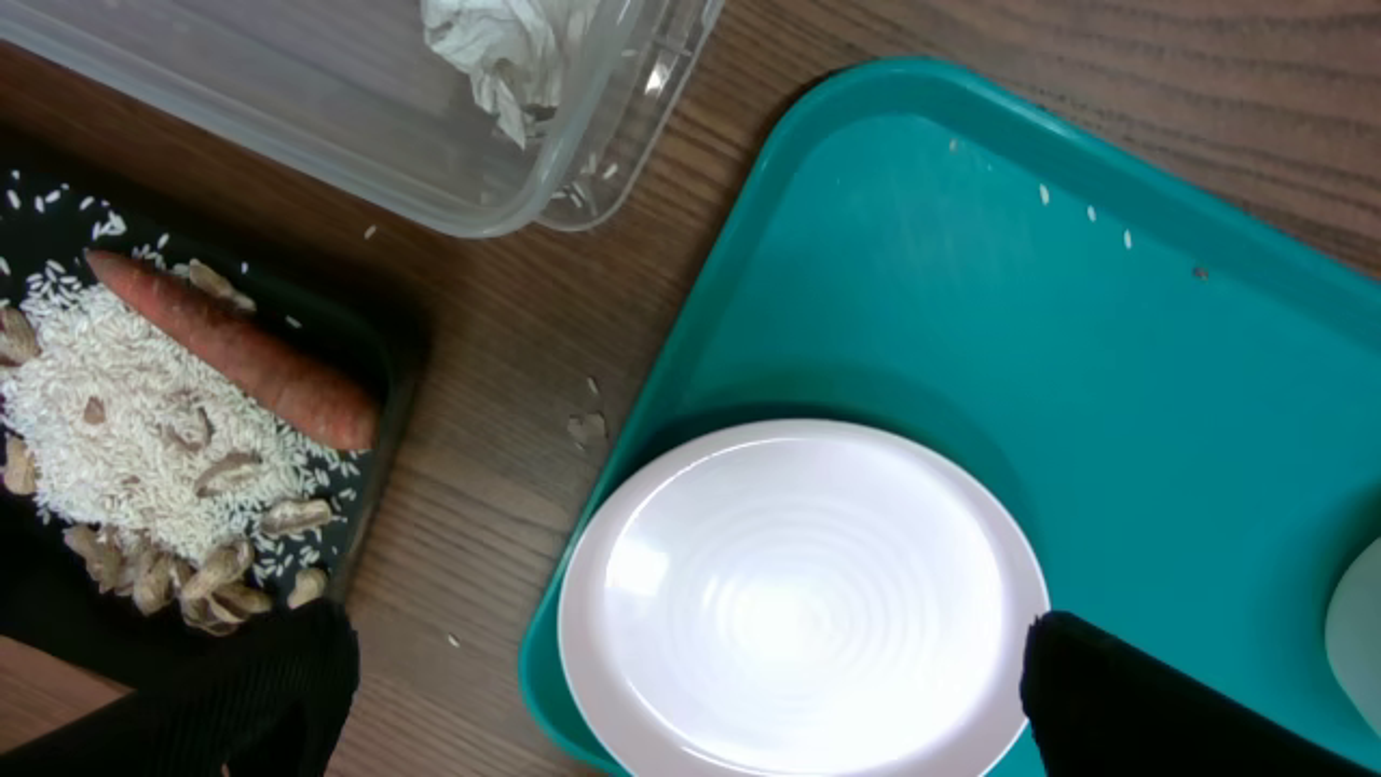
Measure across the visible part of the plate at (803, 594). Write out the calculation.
Actual size: about 18.6 cm
Opposite edges: (562, 598), (1047, 598)
Size in the image = 1047 - 562 = 485 px
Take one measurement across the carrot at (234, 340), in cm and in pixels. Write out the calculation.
Actual size: about 2.0 cm
Opposite edges: (216, 368), (247, 321)
Size in the image = sqrt((247 - 216)^2 + (368 - 321)^2) = 56 px
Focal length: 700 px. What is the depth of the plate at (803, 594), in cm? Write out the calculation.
Distance = focal length * actual size / size in the image = 700 * 18.6 / 485 = 26.8 cm
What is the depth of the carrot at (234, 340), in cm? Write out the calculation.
Distance = focal length * actual size / size in the image = 700 * 2.0 / 56 = 25.0 cm
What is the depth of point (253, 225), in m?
0.265
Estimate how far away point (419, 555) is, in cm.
29.8
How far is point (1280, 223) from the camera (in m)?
0.236
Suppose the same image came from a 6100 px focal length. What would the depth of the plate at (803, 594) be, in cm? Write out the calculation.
Distance = focal length * actual size / size in the image = 6100 * 18.6 / 485 = 233.9 cm
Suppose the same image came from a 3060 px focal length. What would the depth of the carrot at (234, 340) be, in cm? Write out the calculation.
Distance = focal length * actual size / size in the image = 3060 * 2.0 / 56 = 109.3 cm
